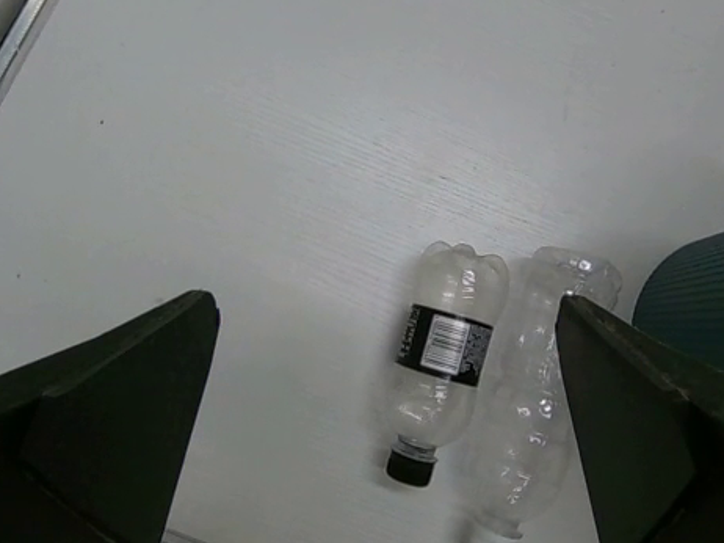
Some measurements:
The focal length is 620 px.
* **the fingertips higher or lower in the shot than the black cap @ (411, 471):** higher
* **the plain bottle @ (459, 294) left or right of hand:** right
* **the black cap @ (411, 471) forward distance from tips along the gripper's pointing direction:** 5.0 cm
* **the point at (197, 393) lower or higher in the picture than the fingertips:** lower
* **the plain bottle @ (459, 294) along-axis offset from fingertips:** 13.8 cm
